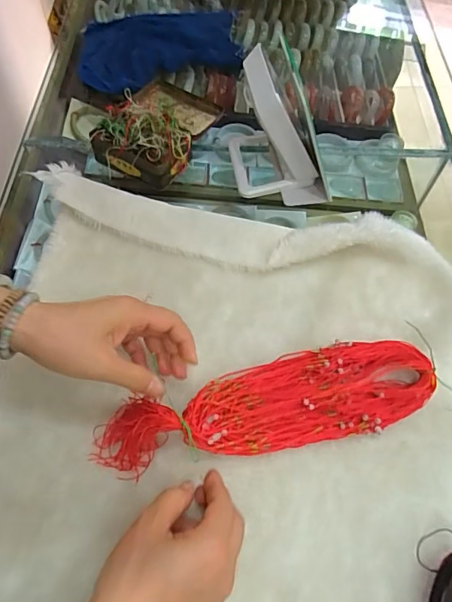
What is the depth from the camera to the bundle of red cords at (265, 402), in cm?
39.2
